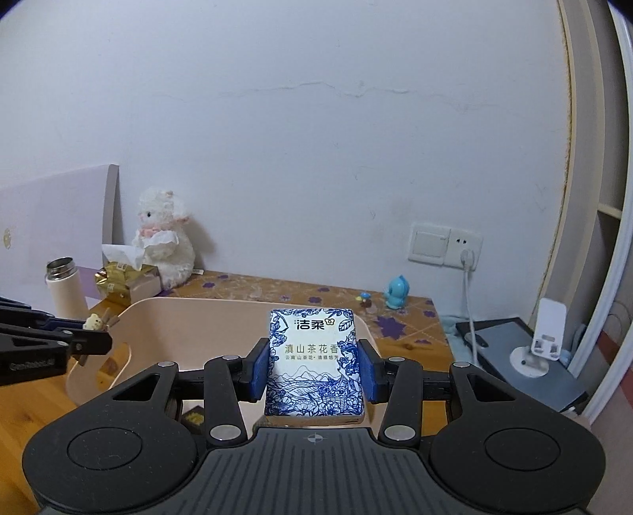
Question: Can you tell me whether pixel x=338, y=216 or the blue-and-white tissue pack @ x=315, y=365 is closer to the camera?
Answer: The blue-and-white tissue pack @ x=315, y=365

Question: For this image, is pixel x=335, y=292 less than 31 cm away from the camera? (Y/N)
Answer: N

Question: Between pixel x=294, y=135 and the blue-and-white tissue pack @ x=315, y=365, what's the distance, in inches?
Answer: 22.1 in

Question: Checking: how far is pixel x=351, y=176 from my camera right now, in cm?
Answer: 59.1 cm

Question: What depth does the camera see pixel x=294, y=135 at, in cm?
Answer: 57.2 cm

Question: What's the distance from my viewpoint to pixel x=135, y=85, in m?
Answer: 0.550 m

